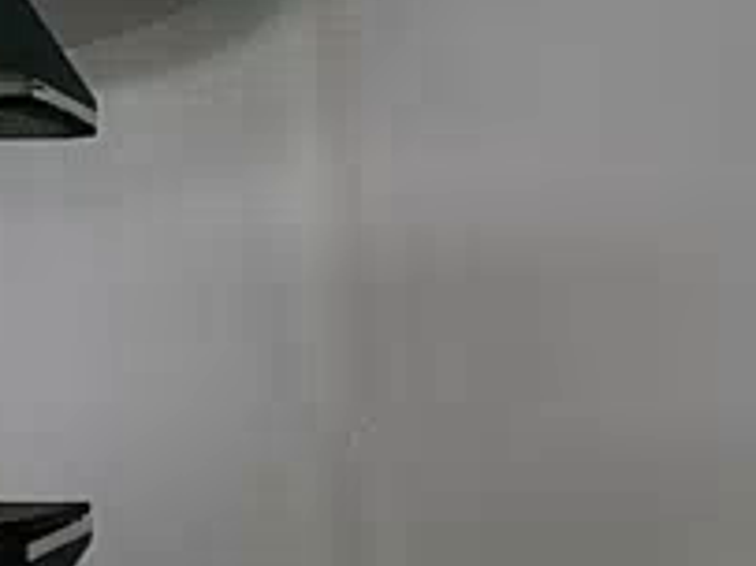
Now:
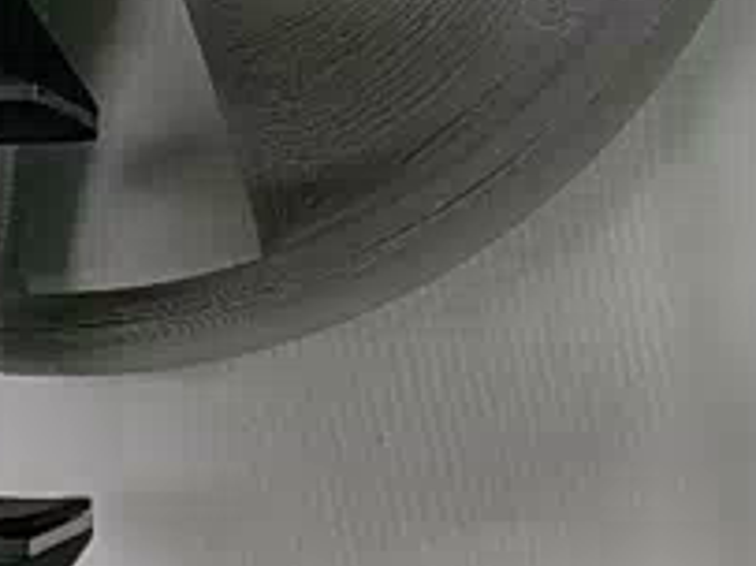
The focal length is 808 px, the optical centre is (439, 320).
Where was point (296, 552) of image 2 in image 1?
[62, 210]
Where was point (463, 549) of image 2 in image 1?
[176, 212]
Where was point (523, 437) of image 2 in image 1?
[217, 142]
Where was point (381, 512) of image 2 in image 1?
[122, 185]
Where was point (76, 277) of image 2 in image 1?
out of view
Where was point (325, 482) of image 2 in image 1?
[84, 164]
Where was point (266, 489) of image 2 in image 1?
[42, 167]
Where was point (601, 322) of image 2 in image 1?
[270, 73]
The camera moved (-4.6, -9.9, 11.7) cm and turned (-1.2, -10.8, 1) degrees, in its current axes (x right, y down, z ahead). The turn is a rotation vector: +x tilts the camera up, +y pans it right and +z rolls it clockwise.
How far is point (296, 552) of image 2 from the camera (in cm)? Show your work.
Same point in image 1: (62, 210)
Lens distortion: small
Without the rotation = (62, 210) rotated by (1.2, 10.8, -1) degrees = (232, 205)
Shift in y = 205 - 552 = -347 px
Pixels from centre = 205 - 320 = -115 px
Depth = (focal length * move down - pixels from centre * move ahead) / shift = (808 * (-9.9) - (-115) * 11.7) / (-347) = (-7999.2 - (-1345.5)) / (-347) = -6653.7 / (-347) = 19.2 cm
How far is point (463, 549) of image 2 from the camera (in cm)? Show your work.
Same point in image 1: (176, 212)
Lens distortion: small
Without the rotation = (176, 212) rotated by (1.2, 10.8, -1) degrees = (334, 203)
Shift in y = 203 - 549 = -346 px
Pixels from centre = 203 - 320 = -117 px
Depth = (focal length * move down - pixels from centre * move ahead) / shift = (808 * (-9.9) - (-117) * 11.7) / (-346) = (-7999.2 - (-1368.9)) / (-346) = -6630.3 / (-346) = 19.2 cm
